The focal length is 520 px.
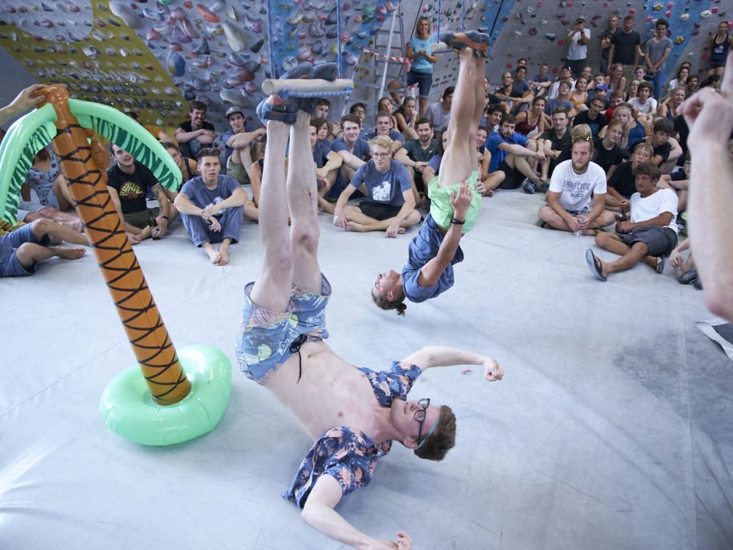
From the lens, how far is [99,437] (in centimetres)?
240

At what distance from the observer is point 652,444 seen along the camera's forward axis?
8.02 ft

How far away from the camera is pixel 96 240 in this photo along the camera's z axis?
2056 millimetres

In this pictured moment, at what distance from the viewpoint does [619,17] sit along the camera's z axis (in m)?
9.39

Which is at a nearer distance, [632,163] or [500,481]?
[500,481]

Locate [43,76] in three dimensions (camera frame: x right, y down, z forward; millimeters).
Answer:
(-4501, -2764, 7155)

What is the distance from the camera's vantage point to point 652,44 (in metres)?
8.92

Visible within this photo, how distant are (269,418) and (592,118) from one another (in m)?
6.00

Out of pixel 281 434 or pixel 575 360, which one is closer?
pixel 281 434

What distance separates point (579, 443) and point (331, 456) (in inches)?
47.4

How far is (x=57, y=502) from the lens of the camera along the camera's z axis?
6.80 ft

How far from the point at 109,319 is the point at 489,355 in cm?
241

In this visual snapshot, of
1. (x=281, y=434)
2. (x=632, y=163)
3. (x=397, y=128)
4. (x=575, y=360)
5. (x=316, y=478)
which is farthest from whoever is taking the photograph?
(x=397, y=128)

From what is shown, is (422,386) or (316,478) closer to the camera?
(316,478)

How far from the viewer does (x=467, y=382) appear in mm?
2830

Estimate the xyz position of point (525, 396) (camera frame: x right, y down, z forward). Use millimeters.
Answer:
(835, 638, 2734)

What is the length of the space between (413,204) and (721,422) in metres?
2.94

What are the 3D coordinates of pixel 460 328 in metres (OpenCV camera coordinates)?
(0.60, 0.35, 3.35)

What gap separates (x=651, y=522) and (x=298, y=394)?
1502 mm

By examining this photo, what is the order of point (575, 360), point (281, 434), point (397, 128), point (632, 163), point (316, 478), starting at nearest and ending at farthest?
point (316, 478) → point (281, 434) → point (575, 360) → point (632, 163) → point (397, 128)

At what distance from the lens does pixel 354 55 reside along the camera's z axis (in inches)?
233

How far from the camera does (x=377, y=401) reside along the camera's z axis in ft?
7.42

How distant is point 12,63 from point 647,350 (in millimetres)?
8183
